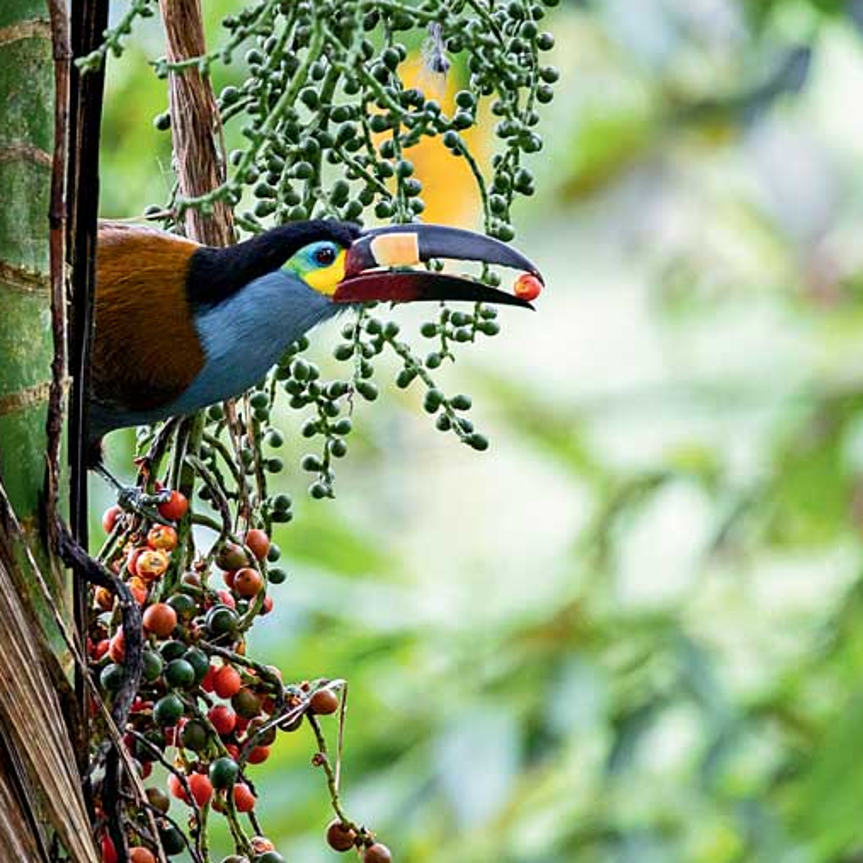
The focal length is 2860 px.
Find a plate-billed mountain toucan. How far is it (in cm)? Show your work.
Pixel: (252, 303)
Edge pixels: (92, 344), (509, 245)
Size in the image = sqrt((509 - 92)**2 + (344 - 245)**2) = 429 px
True size ~ 19.5 cm
Depth = focal length * true size / size in the image = 2860 * 19.5 / 429 = 130.0 cm
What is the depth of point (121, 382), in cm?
133.7
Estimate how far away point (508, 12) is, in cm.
109.0
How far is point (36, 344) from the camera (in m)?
1.022
